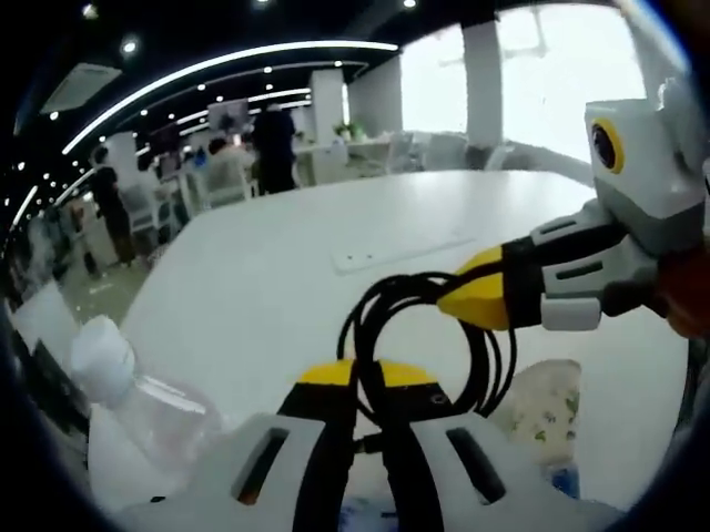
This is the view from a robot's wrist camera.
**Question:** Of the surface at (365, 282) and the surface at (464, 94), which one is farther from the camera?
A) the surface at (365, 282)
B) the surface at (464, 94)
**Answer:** B) the surface at (464, 94)

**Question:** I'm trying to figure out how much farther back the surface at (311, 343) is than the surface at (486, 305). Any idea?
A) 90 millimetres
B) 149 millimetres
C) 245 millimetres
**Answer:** B) 149 millimetres

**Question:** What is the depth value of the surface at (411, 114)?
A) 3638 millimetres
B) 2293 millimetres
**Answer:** A) 3638 millimetres

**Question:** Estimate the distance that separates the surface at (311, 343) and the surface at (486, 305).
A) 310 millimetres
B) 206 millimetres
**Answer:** B) 206 millimetres

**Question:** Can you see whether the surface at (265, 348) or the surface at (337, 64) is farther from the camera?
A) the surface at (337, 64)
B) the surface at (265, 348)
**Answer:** A) the surface at (337, 64)

